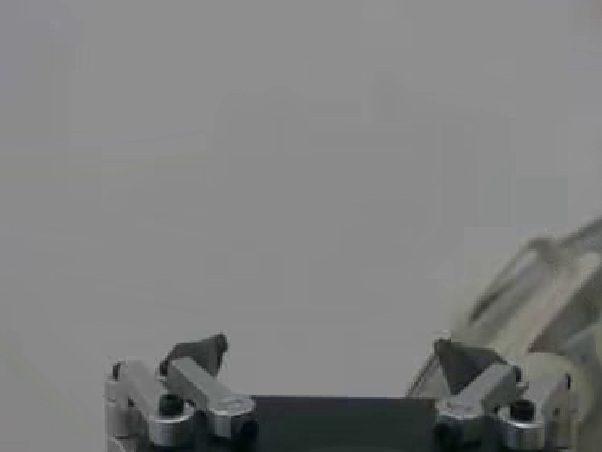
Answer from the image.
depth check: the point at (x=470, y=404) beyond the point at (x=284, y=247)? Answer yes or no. No.
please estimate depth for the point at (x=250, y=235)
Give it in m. 0.607 m.
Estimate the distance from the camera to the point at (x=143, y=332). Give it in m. 0.590 m.
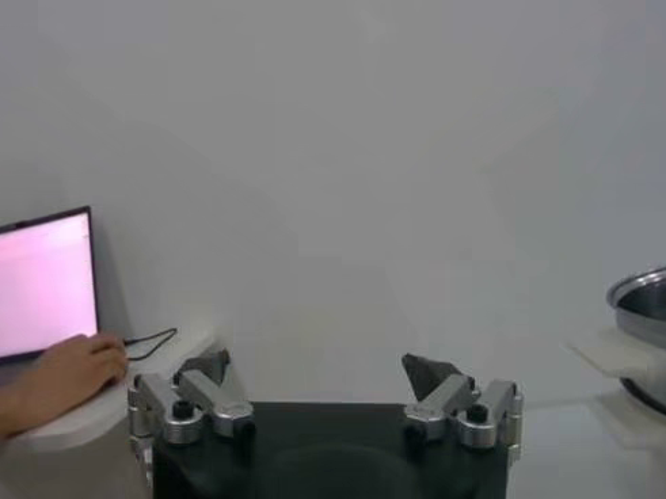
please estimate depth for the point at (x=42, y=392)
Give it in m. 0.442 m.
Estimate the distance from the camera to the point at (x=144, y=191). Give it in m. 0.730 m.
